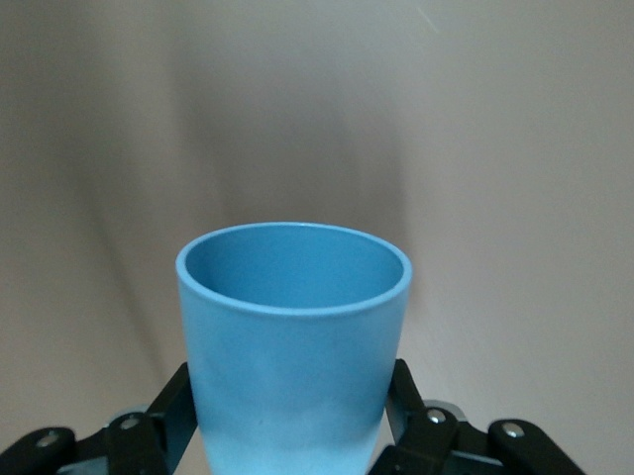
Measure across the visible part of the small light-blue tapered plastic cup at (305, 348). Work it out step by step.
True size ≈ 6.5 cm
Edges: (186, 348), (396, 348)
Apparent size = 396 - 186 = 210 px
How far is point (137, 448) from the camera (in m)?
0.098
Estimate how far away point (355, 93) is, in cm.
21.7
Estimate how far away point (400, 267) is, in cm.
13.0
